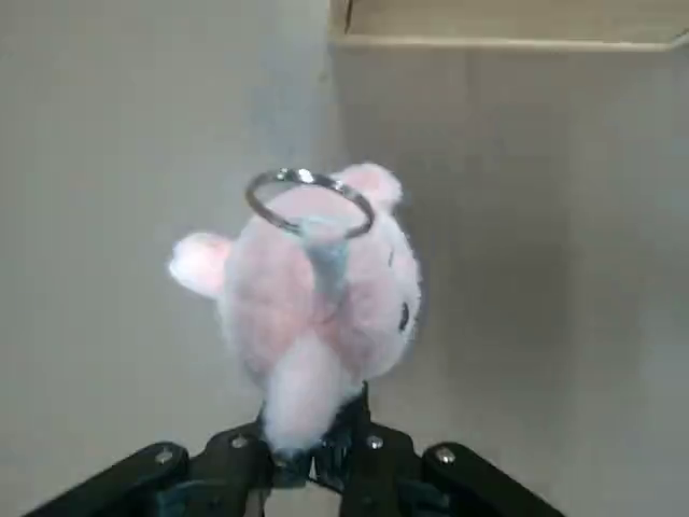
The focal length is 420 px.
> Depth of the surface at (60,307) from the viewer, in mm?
Depth: 379 mm.
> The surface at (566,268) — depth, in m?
About 0.408 m.
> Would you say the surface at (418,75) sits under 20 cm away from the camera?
no
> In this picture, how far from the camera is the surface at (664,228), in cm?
Somewhere near 41.2 cm.
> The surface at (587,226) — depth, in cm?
Roughly 40.8 cm.
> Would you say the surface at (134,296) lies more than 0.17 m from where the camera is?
yes
